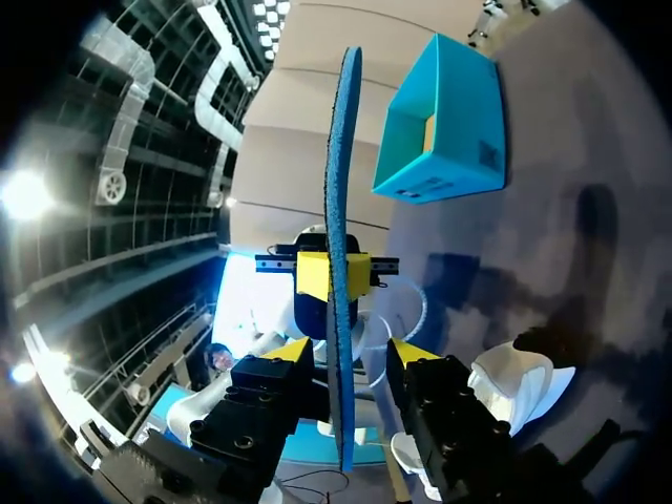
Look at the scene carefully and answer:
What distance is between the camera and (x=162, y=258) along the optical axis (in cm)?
373.0

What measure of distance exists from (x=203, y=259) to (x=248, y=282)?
4.393m

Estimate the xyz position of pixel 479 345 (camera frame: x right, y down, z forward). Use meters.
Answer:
(0.199, 0.135, 0.282)

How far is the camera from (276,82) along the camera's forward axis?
1466mm

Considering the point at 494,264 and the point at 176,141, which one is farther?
the point at 176,141

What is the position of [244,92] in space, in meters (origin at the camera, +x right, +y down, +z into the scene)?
(-2.870, -4.459, 4.195)

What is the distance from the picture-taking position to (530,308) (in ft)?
0.665

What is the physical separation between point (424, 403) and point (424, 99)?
2.183 feet

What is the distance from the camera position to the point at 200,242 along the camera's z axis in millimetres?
4989

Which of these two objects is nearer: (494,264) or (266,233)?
(494,264)

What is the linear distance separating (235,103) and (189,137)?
158.2 centimetres

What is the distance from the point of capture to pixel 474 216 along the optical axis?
1.165ft

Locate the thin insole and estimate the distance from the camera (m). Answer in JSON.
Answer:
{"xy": [342, 210], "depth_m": 0.083}

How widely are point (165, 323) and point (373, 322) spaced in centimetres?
558.7

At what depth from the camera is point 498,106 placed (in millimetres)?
253

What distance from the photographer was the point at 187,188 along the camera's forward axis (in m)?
4.094

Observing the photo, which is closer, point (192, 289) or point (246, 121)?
point (246, 121)

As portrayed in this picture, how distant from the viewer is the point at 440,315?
41.3cm
